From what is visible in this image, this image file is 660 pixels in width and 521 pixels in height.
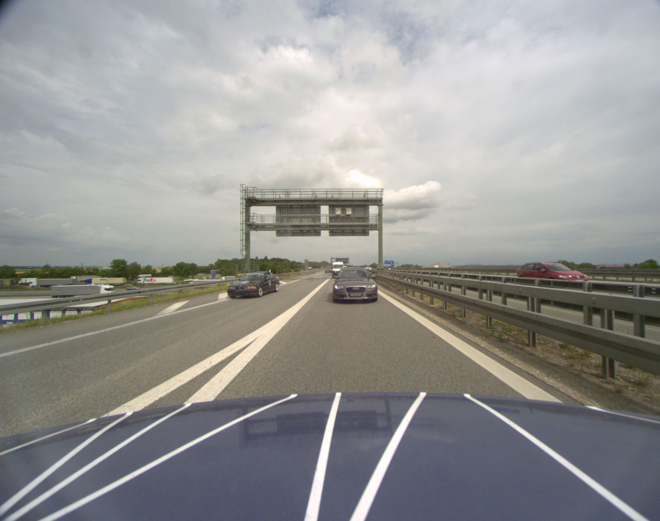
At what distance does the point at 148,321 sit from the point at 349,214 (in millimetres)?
24946

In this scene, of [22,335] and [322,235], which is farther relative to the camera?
[322,235]

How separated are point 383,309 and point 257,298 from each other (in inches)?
280

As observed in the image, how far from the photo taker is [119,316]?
32.9 ft

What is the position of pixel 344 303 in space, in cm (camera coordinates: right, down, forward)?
(64, 185, 1061)

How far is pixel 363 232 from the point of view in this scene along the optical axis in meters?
29.5

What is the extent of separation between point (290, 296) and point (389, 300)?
5.97 metres

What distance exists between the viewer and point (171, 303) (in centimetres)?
1349

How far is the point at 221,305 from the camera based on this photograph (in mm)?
11825

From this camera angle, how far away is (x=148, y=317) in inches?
370

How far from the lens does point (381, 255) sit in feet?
93.0

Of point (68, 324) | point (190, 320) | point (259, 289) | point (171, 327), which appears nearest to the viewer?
point (171, 327)

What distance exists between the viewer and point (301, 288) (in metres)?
19.4

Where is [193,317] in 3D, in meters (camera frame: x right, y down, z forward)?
(-4.90, 2.03, 9.14)

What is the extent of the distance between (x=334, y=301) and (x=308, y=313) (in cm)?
177

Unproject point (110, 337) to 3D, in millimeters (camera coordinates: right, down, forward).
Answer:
(-5756, 2035, 6741)

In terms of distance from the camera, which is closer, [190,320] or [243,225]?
[190,320]

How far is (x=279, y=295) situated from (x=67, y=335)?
8587mm

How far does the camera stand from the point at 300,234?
2991 cm

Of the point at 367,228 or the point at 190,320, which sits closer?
the point at 190,320

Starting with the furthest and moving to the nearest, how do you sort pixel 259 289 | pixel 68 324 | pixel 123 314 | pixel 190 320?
pixel 259 289
pixel 123 314
pixel 68 324
pixel 190 320

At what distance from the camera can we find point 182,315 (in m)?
9.61

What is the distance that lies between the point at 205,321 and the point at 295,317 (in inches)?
115
